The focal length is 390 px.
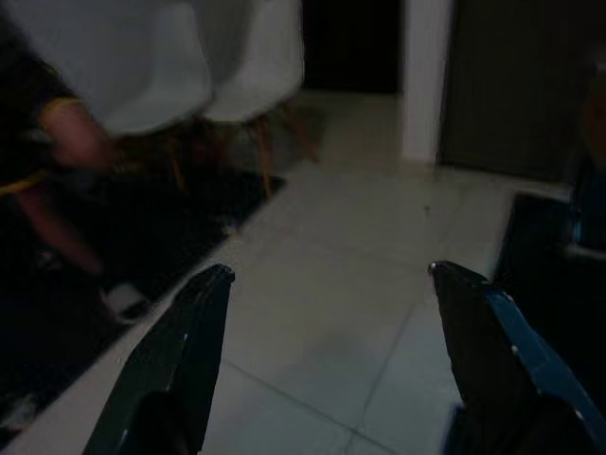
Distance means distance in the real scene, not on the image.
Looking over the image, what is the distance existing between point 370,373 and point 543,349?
3.212ft

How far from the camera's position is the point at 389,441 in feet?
2.824

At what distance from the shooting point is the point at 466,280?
0.305 feet

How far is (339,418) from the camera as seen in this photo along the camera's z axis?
2.987ft

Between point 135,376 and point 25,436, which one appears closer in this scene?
point 135,376

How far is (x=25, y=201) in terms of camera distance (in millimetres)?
1029

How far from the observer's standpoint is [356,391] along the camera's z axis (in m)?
0.953

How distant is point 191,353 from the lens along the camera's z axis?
0.076 meters

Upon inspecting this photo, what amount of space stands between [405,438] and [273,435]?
0.984ft

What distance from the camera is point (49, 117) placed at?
0.900m

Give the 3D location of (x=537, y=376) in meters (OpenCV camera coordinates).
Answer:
(0.040, 0.026, 0.067)

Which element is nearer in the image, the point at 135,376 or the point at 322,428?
the point at 135,376

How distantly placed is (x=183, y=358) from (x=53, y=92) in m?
1.091

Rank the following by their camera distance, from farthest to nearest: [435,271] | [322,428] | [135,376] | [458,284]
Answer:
1. [322,428]
2. [435,271]
3. [458,284]
4. [135,376]

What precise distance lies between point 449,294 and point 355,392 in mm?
935

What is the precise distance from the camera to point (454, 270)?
10.4 centimetres

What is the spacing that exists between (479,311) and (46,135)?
1.139m

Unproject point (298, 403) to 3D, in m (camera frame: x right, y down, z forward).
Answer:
(-0.020, 0.430, 0.944)

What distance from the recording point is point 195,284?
0.094 meters

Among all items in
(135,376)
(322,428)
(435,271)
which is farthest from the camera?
(322,428)

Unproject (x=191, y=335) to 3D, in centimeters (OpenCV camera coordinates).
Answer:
(-2.3, 2.2, 7.7)
